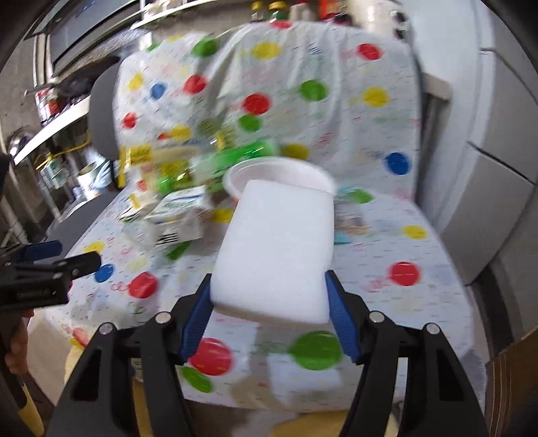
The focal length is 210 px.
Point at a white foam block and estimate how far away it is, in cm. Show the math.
Pixel: (279, 249)
Endpoints: (219, 248), (332, 256)
Apparent size = √((332 - 219)² + (256 - 248)²) = 113 px
True size ≈ 7.0 cm
Distance from the camera = focal length × true size / apparent size = 210 × 7.0 / 113 = 13.0 cm
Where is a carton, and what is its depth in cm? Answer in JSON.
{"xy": [182, 215], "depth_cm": 21.6}
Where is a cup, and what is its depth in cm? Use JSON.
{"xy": [279, 175], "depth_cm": 32.3}
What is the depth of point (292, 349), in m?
0.174
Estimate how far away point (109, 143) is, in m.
0.384
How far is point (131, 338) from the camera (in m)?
0.061
